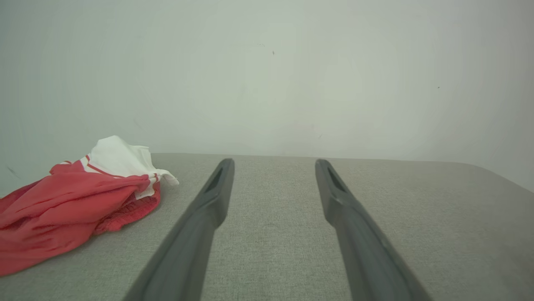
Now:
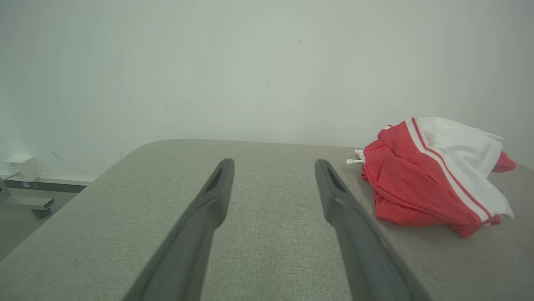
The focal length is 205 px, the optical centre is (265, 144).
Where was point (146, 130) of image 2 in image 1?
hidden
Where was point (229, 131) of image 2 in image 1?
[203, 142]
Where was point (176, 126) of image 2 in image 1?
[146, 138]
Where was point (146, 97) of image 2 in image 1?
[112, 108]
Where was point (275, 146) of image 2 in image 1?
[248, 159]
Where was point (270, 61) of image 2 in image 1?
[243, 72]
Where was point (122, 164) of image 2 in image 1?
hidden
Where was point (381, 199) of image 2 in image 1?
hidden
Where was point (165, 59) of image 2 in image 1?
[133, 69]
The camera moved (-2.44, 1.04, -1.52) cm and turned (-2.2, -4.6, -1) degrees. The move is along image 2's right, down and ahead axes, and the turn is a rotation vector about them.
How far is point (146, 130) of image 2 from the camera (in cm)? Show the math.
Match in image 1: hidden, so can't triangulate
Depth by eye ≈ 68.5 cm
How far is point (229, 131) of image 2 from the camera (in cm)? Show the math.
Match in image 1: (203, 142)
Lens distortion: small
Corrected for the turn = (203, 142) rotated by (2.2, 4.6, 1) degrees = (221, 133)
Parallax in x = 221 − 229 = -8 px, too small to triangulate
Depth by eye ≈ 68.3 cm
